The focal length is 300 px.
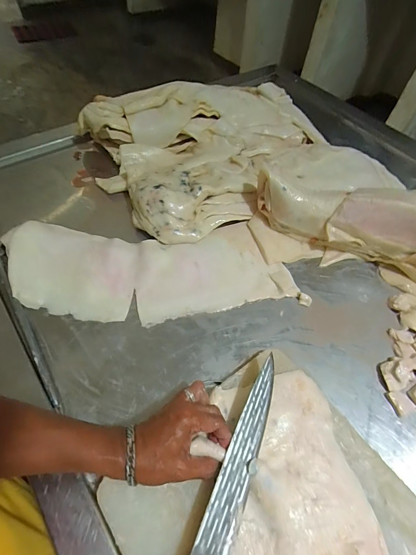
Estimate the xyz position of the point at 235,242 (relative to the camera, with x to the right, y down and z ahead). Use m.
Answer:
(0.053, -0.067, 0.573)

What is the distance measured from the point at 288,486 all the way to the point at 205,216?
1.427 feet

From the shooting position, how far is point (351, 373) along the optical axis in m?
0.452

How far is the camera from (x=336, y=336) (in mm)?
487

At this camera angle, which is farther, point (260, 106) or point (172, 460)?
point (260, 106)

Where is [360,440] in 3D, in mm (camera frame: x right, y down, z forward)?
(197, 210, 382)

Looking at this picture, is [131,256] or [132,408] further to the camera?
[131,256]

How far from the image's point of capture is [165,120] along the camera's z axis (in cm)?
65.7

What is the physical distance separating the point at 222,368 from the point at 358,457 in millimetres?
201

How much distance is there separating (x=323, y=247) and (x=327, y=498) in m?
0.396

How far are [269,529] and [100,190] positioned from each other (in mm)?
637

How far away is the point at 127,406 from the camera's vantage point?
40.9 centimetres

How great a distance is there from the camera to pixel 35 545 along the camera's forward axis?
0.383 metres

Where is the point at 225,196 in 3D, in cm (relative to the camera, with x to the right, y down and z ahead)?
(3.4, -15.8, 58.4)

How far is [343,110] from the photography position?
32.11 inches

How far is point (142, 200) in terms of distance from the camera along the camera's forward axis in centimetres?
54.4

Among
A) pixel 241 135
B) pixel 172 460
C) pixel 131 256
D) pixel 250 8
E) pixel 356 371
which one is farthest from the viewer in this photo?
pixel 250 8

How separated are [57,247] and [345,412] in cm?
53.2

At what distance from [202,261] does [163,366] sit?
0.199 m

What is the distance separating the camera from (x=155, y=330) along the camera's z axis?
473 millimetres

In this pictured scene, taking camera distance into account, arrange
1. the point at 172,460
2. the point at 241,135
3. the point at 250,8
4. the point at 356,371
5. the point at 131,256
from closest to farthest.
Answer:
1. the point at 172,460
2. the point at 356,371
3. the point at 131,256
4. the point at 241,135
5. the point at 250,8

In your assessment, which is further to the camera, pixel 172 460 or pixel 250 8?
pixel 250 8

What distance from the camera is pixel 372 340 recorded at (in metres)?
0.485
